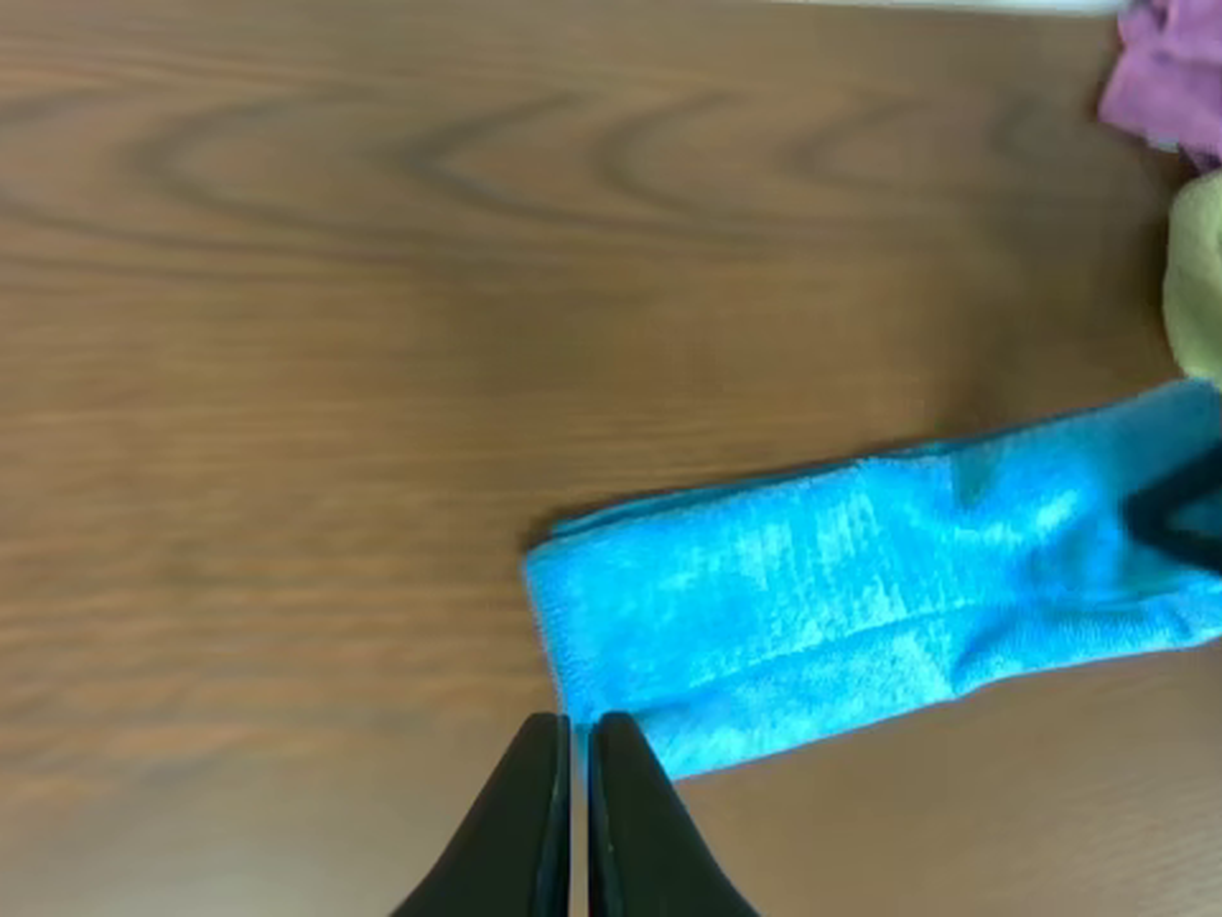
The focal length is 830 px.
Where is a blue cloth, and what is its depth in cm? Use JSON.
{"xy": [775, 610], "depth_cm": 34.8}
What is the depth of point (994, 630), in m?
0.367
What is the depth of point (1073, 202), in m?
0.469
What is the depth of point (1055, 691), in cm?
38.4
